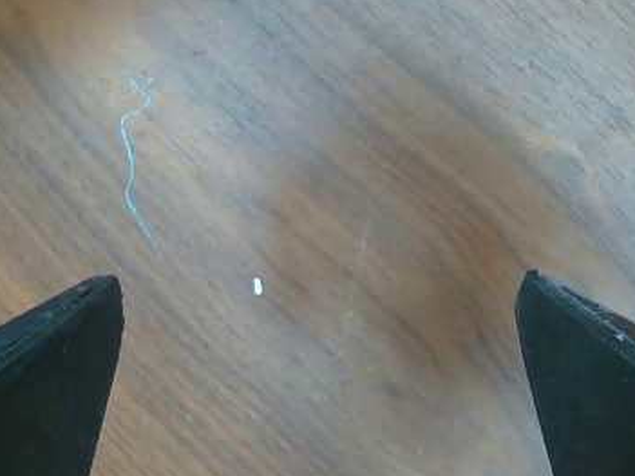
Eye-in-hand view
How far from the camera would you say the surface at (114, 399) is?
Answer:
roughly 0.241 m
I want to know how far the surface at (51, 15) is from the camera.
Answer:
roughly 0.223 m
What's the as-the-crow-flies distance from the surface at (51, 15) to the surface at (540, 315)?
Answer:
roughly 0.176 m
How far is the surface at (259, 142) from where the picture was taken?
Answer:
roughly 0.216 m
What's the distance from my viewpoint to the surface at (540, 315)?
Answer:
roughly 0.135 m
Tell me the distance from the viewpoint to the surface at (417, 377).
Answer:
roughly 0.218 m
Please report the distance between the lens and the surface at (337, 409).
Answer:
roughly 0.225 m
